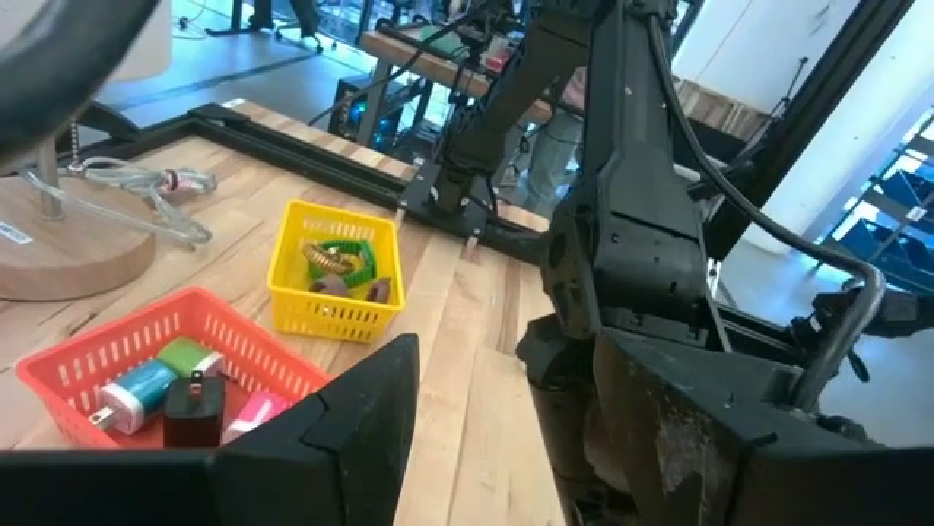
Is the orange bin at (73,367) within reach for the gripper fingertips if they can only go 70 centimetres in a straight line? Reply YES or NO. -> YES
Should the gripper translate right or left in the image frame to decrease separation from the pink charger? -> left
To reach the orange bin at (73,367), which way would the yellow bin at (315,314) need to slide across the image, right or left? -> left
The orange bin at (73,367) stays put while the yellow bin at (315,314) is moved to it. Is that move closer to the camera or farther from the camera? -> closer
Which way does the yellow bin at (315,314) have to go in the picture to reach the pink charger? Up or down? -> down
